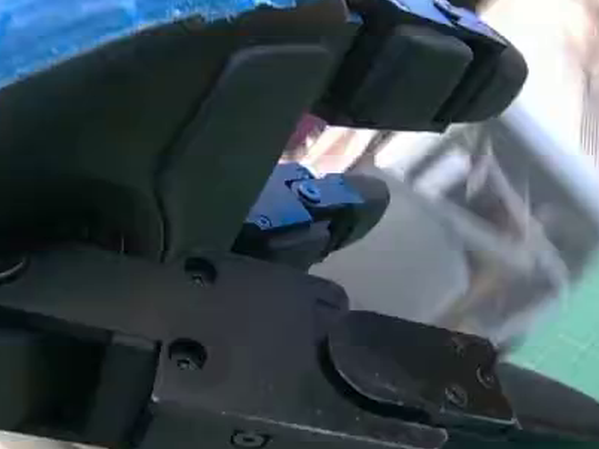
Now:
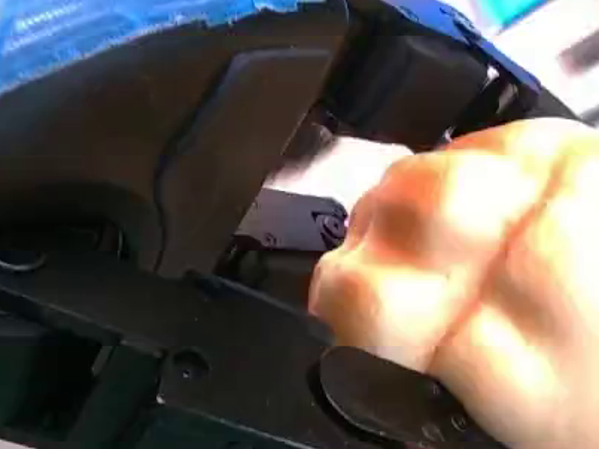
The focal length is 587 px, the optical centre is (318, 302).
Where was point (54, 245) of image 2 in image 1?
on the gripper
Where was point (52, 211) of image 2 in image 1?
on the gripper
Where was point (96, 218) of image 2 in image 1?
on the gripper
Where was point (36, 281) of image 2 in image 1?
on the gripper
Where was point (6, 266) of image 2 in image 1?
on the gripper
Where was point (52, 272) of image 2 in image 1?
on the gripper
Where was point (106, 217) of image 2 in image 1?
on the gripper
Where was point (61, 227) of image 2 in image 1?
on the gripper
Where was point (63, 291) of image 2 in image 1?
on the gripper
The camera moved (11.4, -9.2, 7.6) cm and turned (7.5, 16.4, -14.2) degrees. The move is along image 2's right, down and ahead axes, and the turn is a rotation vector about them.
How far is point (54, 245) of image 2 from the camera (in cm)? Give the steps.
Match in image 1: it moves with the camera, so can't triangulate
Depth by eye ≈ 6.3 cm
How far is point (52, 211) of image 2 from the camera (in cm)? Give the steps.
Match in image 1: it moves with the camera, so can't triangulate
Depth by eye ≈ 6.2 cm
